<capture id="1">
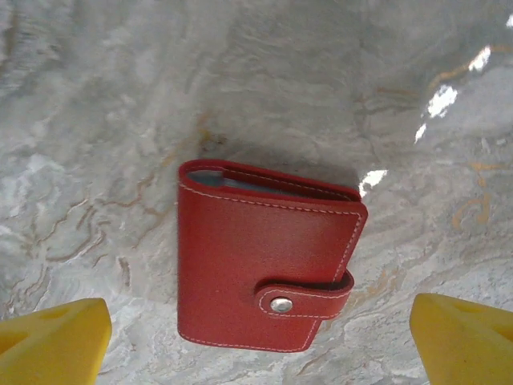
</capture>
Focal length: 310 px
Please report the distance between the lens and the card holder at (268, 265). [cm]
approx. 13.1 cm
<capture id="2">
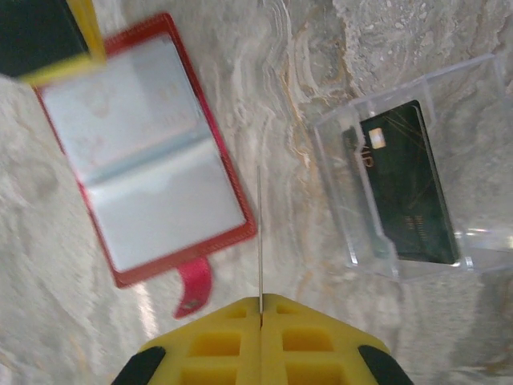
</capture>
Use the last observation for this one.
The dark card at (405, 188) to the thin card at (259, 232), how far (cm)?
approx. 9.5 cm
